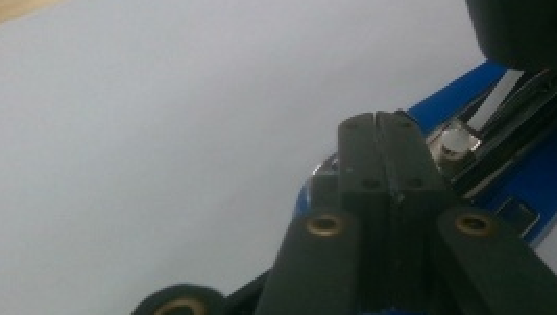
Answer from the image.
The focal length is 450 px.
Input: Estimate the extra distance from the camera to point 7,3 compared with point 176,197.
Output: 118 millimeters behind.
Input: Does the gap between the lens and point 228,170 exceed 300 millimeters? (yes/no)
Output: No
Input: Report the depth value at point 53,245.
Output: 146 millimeters from the camera.
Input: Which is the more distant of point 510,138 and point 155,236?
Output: It's point 155,236.
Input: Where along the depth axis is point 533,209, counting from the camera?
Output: 117 millimeters from the camera.
